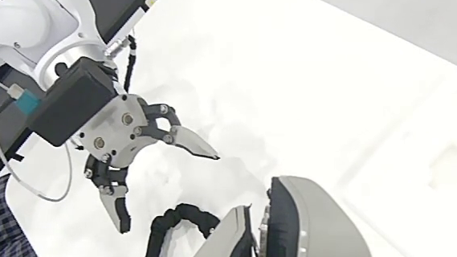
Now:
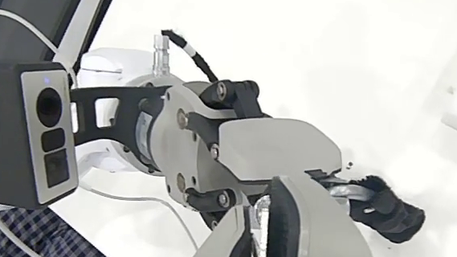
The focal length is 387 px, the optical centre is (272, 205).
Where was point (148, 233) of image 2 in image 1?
[83, 251]
